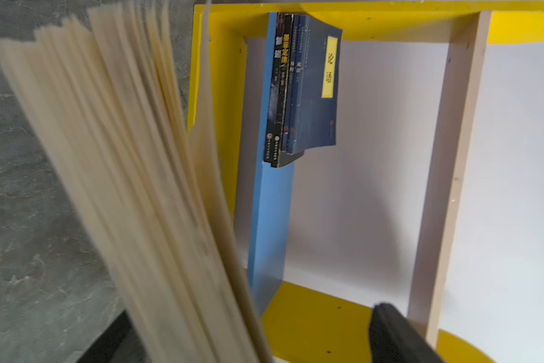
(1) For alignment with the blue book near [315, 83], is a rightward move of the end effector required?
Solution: yes
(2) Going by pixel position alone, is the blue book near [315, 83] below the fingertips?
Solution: No.
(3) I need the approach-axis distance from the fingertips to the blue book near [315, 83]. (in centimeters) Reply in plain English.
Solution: Around 43.2 centimeters to go.
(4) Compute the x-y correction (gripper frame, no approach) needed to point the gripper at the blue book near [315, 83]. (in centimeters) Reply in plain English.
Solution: It's 10.6 centimeters right and 6.6 centimeters down.
